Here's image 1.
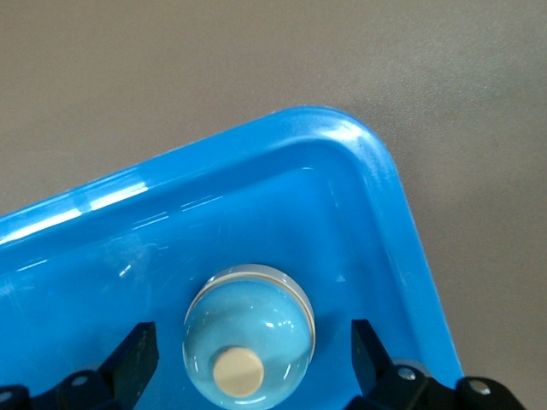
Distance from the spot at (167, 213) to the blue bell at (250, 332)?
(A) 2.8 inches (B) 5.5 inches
(A) 2.8 inches
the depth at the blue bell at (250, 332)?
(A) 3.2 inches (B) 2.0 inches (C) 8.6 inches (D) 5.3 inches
(D) 5.3 inches
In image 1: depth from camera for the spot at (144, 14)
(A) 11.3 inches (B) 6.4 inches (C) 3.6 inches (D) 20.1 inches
(B) 6.4 inches
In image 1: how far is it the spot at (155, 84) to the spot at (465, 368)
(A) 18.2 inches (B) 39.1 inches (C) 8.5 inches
(C) 8.5 inches
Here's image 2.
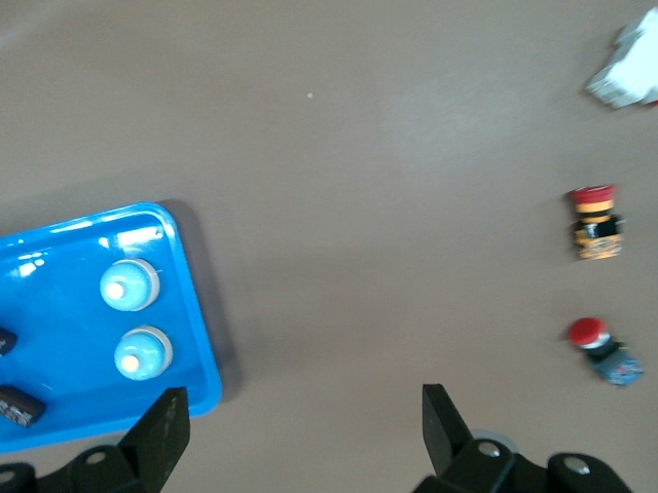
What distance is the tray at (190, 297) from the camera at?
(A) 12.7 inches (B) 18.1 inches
(B) 18.1 inches
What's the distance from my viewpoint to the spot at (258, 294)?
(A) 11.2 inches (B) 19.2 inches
(B) 19.2 inches
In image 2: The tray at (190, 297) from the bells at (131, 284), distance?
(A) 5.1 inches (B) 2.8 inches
(B) 2.8 inches
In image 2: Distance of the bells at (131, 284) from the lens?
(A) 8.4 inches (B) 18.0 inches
(B) 18.0 inches
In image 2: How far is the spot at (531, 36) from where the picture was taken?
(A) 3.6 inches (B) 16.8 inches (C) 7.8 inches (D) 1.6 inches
(B) 16.8 inches
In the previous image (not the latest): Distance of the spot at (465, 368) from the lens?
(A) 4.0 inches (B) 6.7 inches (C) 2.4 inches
(B) 6.7 inches
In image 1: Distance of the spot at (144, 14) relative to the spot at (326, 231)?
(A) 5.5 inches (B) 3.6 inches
(A) 5.5 inches
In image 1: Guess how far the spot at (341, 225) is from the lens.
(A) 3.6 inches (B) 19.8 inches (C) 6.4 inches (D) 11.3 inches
(C) 6.4 inches
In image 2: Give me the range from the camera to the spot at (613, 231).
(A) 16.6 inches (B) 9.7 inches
(A) 16.6 inches
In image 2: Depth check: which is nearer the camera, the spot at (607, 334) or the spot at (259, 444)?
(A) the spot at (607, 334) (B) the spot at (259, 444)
(A) the spot at (607, 334)
